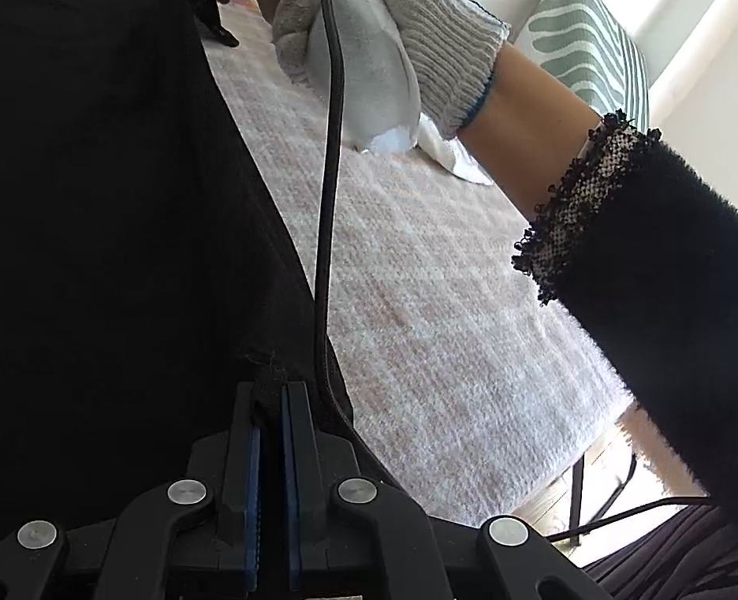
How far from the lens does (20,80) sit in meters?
0.185

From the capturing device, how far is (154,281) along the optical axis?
0.548 ft

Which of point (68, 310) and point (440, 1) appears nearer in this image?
point (68, 310)

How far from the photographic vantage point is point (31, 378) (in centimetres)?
11.8

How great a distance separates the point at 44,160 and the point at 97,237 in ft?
0.165

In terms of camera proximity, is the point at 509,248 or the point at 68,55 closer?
the point at 68,55

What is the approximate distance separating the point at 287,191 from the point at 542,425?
0.690 ft

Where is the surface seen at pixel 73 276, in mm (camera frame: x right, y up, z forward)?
(-103, 7, 148)

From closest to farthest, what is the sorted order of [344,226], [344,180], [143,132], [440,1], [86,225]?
[86,225] → [440,1] → [143,132] → [344,226] → [344,180]

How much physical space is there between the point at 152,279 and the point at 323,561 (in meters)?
0.133

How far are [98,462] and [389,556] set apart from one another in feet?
0.315

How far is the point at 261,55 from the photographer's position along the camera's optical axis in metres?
0.402

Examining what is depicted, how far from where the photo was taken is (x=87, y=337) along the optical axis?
0.138 metres

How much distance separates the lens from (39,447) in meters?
0.109

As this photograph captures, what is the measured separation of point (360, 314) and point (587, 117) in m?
0.143

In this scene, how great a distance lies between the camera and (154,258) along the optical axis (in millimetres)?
173

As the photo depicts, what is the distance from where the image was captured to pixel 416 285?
289 millimetres

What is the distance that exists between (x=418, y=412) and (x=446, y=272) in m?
0.125

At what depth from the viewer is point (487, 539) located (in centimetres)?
7.1

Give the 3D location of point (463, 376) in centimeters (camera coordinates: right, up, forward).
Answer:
(5.2, -4.1, 26.0)

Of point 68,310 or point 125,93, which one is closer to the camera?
point 68,310

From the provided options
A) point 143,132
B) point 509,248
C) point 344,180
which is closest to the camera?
point 143,132

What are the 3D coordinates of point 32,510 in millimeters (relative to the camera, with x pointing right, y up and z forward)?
(-86, -60, 99)
